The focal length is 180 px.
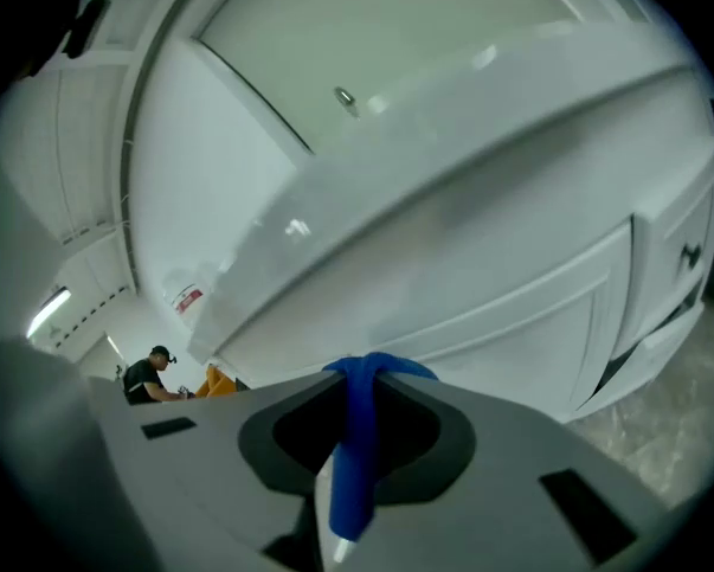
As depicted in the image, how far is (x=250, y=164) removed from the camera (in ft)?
1.904

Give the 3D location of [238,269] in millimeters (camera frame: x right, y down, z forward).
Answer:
(-93, -13, 127)

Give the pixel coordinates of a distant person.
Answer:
(148, 373)

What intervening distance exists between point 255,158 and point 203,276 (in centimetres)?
102.2

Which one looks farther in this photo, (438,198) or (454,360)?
(454,360)

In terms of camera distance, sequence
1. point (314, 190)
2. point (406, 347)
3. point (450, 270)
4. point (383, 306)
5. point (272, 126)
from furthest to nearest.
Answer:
1. point (272, 126)
2. point (406, 347)
3. point (383, 306)
4. point (450, 270)
5. point (314, 190)

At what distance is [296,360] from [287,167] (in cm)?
64.6

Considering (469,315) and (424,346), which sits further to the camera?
(424,346)

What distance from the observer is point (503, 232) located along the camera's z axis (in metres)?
0.091

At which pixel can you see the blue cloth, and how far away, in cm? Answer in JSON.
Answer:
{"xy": [359, 447], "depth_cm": 9.4}

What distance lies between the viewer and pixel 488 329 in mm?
133

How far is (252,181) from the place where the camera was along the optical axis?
2.028 ft

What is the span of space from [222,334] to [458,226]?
0.874 ft

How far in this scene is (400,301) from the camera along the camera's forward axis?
0.450ft

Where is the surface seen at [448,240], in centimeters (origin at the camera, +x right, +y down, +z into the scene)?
(5.8, -2.9, 10.4)

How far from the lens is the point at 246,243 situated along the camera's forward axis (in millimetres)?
113

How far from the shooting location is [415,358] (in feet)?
0.561

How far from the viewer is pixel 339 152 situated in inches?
2.94

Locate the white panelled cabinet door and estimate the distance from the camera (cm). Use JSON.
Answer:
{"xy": [503, 328], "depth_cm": 12.9}

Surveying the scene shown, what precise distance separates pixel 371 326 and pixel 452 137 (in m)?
0.146
